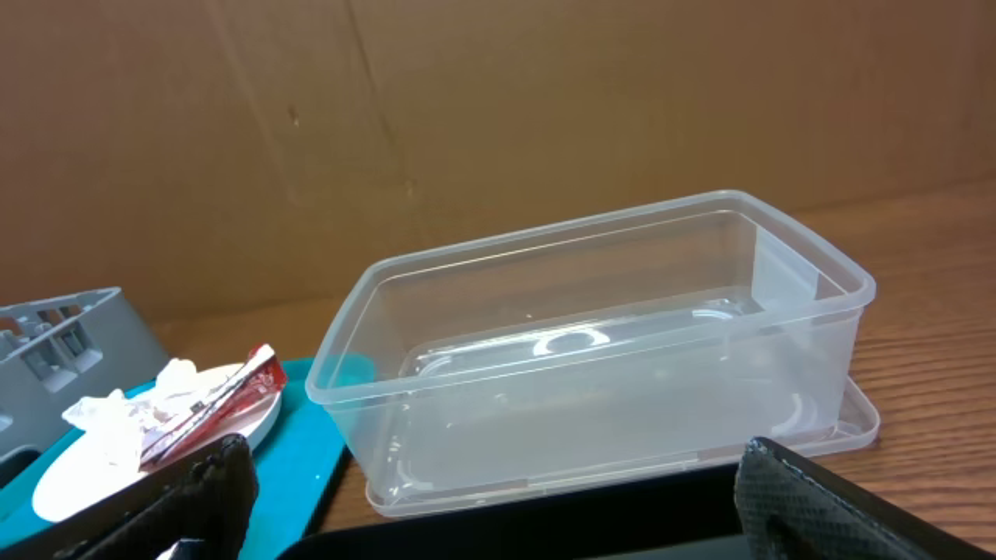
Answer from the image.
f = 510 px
<question>My fingers vs the teal tray @ (299, 453): how far apart, left to right? Measure in inches. Tell me briefly.</question>
<answer>My estimate is 6.1 in left.</answer>
<question>Moving forward 4.5 in along where it's aimed, does the hand stay short of the teal tray @ (299, 453)? (yes/no)</question>
<answer>Yes.</answer>
